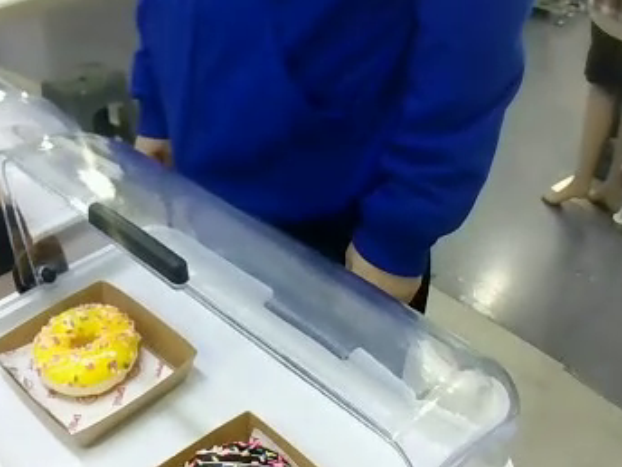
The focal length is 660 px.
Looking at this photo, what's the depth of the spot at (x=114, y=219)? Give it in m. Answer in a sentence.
The spot at (x=114, y=219) sits 0.378 meters from the camera.

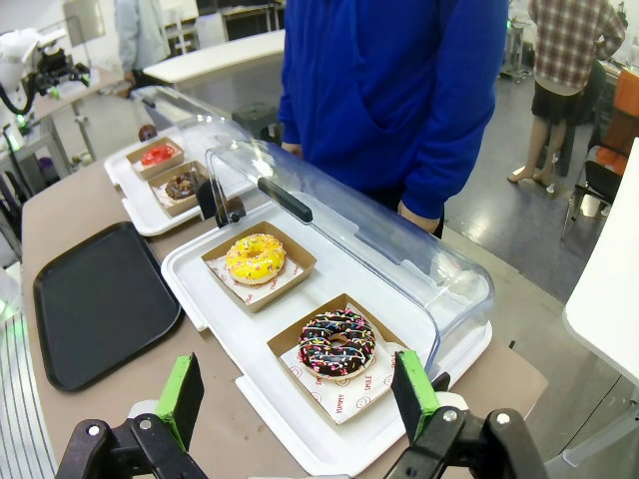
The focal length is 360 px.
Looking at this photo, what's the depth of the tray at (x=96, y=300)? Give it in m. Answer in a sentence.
The tray at (x=96, y=300) sits 0.546 meters from the camera.

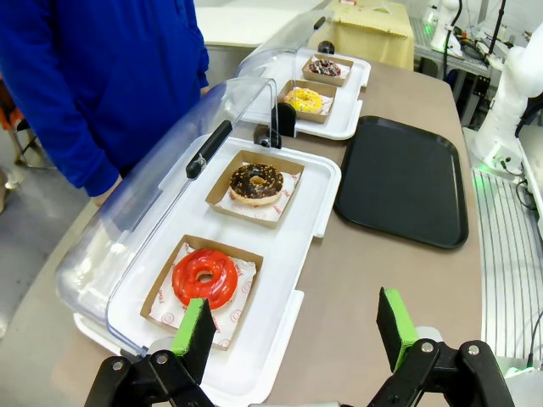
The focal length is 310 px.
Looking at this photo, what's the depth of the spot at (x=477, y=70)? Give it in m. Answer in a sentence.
The spot at (x=477, y=70) sits 1.108 meters from the camera.

